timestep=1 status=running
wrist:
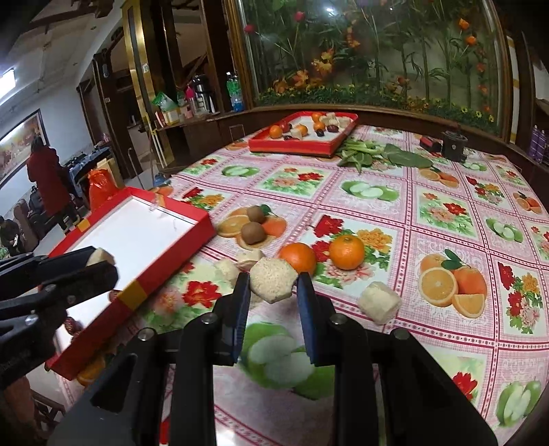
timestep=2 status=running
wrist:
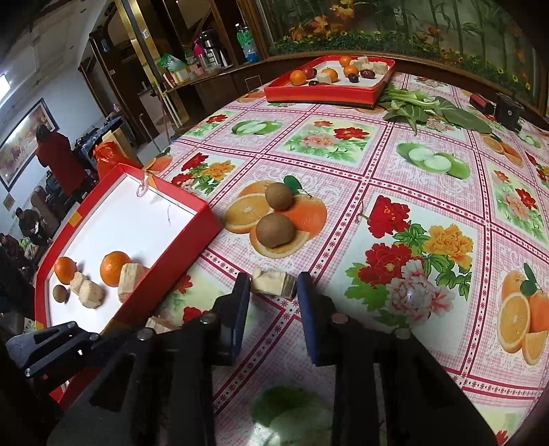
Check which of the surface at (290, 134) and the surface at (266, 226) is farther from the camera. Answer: The surface at (290, 134).
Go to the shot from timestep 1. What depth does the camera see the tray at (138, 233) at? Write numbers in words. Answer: Twenty-seven centimetres.
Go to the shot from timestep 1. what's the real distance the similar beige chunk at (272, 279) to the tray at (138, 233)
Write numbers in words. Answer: Twenty-five centimetres.
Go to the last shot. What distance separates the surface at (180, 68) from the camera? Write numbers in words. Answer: One hundred thirty-two centimetres.
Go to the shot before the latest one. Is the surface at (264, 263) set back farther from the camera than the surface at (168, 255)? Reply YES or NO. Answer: NO.
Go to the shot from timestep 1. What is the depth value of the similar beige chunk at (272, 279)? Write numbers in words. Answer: Eleven centimetres.
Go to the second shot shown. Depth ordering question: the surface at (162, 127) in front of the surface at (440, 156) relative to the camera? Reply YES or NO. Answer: NO.
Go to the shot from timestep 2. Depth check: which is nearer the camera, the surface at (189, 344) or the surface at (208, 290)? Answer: The surface at (189, 344).
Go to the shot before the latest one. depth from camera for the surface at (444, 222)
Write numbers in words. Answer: Twenty centimetres.
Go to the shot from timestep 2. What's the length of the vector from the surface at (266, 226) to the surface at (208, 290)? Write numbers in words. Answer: Six centimetres.
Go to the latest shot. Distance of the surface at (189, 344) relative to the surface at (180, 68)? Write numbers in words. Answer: Two hundred four centimetres.
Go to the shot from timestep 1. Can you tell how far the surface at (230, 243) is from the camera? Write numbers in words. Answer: Twenty-four centimetres.
